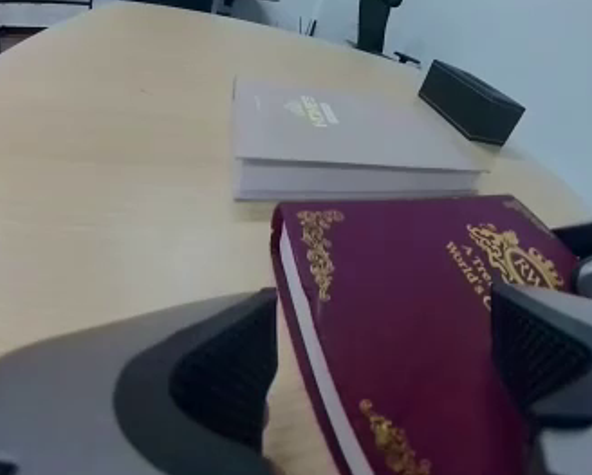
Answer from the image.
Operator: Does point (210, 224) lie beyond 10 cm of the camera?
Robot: Yes.
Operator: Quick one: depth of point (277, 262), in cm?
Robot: 17.3 cm.
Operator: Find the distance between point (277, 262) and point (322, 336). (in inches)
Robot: 3.0 in.
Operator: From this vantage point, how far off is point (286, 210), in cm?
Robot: 14.3 cm.
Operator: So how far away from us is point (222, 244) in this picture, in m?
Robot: 0.180 m.
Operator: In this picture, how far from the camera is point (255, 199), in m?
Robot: 0.207 m.
